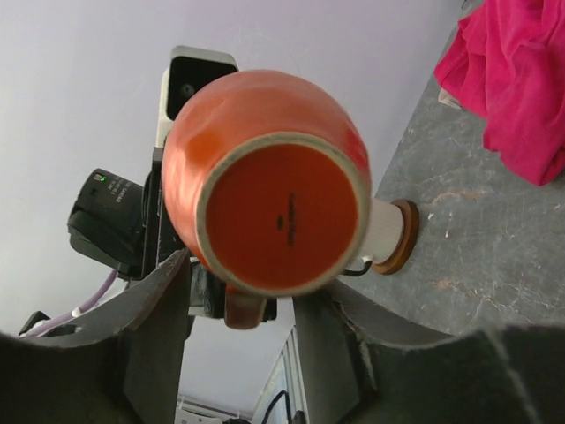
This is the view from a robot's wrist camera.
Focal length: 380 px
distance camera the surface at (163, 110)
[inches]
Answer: About 9.2 inches.
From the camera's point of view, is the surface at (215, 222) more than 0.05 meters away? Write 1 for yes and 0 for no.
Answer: 1
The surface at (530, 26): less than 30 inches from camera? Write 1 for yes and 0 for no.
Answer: 1
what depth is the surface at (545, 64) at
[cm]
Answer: About 30.9 centimeters.
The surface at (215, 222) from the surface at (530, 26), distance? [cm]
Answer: About 41.6 centimeters.
